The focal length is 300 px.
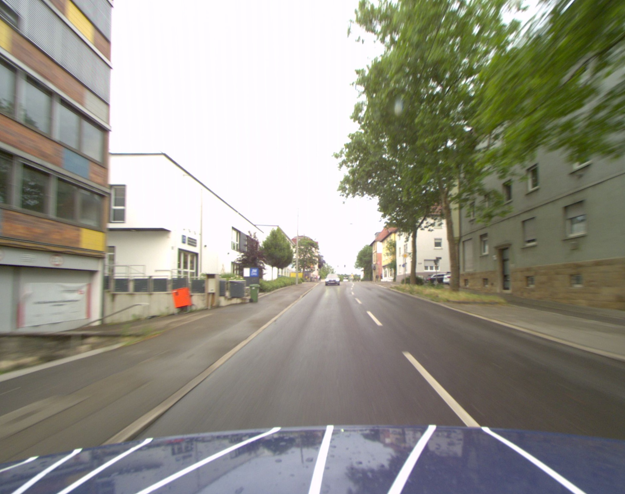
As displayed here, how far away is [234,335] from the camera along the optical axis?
26.4 feet

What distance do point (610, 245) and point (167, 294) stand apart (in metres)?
20.2

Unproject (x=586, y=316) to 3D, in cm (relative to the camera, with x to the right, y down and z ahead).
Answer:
(1029, 261, 1050)

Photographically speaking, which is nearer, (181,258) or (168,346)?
(168,346)

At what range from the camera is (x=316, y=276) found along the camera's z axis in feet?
249

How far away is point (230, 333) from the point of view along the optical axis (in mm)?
8334

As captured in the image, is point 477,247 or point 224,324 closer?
point 224,324

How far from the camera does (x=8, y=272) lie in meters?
12.0

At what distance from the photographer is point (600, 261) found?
1217cm

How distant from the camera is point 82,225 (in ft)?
53.0

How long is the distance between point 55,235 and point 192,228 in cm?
1254

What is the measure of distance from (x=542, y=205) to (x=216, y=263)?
26776 millimetres

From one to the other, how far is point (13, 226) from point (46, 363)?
686 cm

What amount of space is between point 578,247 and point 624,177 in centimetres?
343

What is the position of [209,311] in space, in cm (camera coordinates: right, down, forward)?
(-479, 310, 1436)

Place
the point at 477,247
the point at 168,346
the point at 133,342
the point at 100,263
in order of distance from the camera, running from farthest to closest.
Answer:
the point at 477,247
the point at 100,263
the point at 133,342
the point at 168,346

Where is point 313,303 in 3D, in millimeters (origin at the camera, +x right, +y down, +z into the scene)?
(91, 3079, 16121)

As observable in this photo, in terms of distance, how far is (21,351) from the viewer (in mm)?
7815

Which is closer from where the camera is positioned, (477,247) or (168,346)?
(168,346)

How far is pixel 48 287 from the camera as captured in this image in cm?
1354

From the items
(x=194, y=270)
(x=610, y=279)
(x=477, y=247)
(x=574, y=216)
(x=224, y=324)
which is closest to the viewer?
(x=224, y=324)

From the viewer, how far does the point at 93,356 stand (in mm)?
7685

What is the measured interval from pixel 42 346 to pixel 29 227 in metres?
6.86
